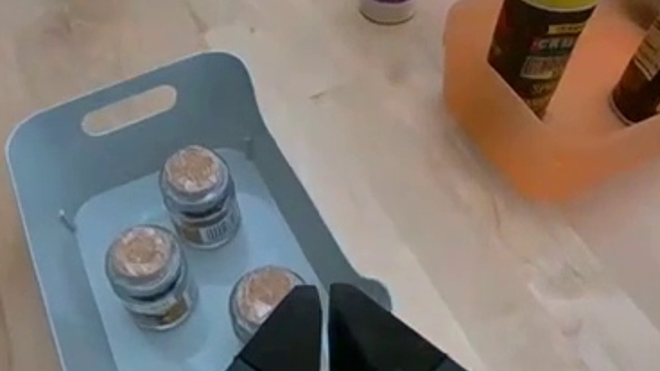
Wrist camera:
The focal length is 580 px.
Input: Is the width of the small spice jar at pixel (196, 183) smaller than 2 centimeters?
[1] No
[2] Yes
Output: [1]
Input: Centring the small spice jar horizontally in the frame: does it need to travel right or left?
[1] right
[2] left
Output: [1]
